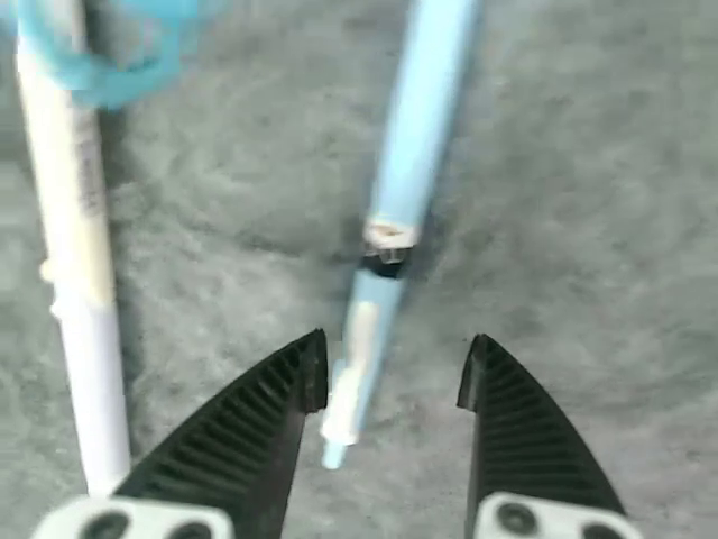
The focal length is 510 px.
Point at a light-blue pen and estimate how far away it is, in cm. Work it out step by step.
Position in the image: (398, 191)
Endpoints: (365, 224), (418, 238)
Apparent span = √((418 − 365)² + (238 − 224)²) = 55 px
Physical span ≈ 1.3 cm
Distance = focal length × physical span ÷ apparent span = 510 × 1.3 ÷ 55 = 12.1 cm
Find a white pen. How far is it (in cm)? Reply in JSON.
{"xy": [71, 248], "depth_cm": 12.1}
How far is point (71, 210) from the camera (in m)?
0.118
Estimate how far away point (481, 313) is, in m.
0.132
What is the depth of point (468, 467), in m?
0.155
